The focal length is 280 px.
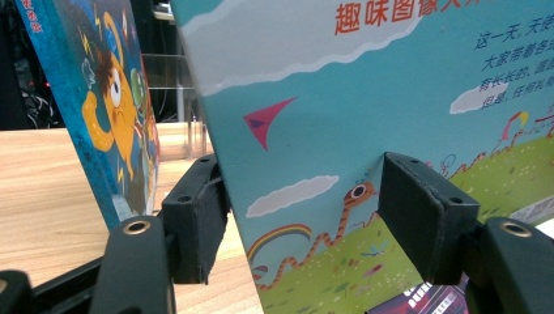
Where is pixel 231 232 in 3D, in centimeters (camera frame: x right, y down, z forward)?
(-4.4, 7.0, 26.9)

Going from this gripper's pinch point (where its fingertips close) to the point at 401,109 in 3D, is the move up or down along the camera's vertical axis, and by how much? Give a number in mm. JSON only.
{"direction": "up", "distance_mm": 23}

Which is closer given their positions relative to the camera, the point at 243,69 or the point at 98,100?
the point at 243,69

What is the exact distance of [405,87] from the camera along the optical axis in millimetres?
85

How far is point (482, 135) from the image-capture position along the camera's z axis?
0.114m

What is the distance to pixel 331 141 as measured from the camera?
0.083m

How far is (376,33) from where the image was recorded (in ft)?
0.240

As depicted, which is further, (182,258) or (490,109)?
(490,109)

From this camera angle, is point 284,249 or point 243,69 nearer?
point 243,69

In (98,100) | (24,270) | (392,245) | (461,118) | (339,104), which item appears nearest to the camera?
(339,104)

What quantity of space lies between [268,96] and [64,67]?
116mm

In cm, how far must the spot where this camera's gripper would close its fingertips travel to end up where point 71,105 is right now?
11.6

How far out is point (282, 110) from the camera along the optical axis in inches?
2.85

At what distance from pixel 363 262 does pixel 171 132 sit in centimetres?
38.3

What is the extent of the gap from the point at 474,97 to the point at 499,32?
2.1 cm

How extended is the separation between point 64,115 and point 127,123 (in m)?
0.084

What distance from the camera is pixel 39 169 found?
317mm

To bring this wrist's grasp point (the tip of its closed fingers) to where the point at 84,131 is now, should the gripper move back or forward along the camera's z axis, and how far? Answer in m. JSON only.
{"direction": "forward", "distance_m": 0.030}

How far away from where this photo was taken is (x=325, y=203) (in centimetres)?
9.4

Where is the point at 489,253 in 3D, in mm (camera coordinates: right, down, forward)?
(42, 19, 56)

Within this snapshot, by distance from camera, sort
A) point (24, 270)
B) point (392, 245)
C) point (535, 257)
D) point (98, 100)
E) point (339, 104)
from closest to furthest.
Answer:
point (535, 257) < point (339, 104) < point (392, 245) < point (98, 100) < point (24, 270)

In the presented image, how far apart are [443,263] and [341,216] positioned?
37 mm

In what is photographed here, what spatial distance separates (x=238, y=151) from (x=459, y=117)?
81 millimetres

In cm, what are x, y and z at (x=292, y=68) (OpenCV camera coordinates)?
(0.3, -2.2, 6.9)

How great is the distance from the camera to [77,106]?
138 millimetres

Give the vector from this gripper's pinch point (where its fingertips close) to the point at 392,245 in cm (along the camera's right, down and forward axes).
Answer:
(4.3, 3.3, 1.6)

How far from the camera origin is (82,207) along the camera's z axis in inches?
10.74
